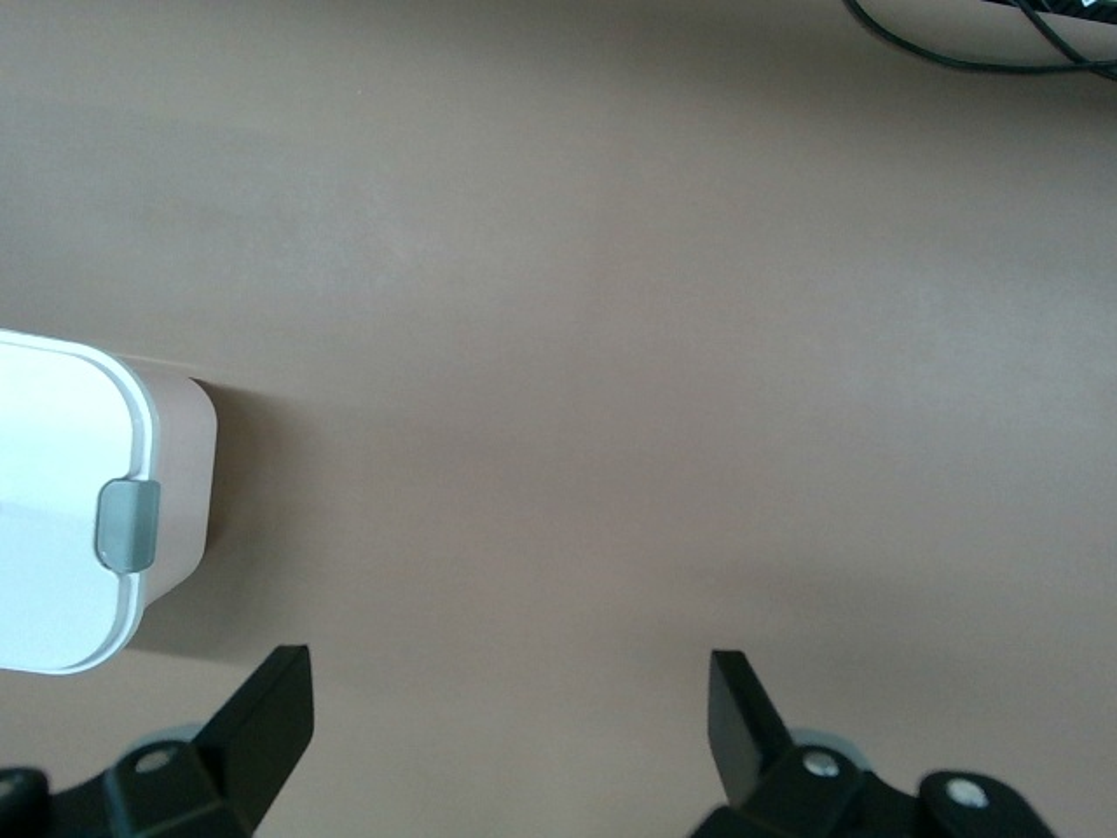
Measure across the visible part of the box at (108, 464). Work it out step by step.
Actual size ~ 21.4 cm
Edge pixels: (108, 355), (108, 657)
Apparent size = 657 - 355 = 302 px
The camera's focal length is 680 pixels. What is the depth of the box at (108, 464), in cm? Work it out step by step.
Depth = focal length * actual size / apparent size = 680 * 21.4 / 302 = 48.2 cm
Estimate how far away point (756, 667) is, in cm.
61.1
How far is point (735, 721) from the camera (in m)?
0.126
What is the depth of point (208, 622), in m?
0.623
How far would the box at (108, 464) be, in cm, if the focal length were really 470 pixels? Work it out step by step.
Depth = focal length * actual size / apparent size = 470 * 21.4 / 302 = 33.3 cm
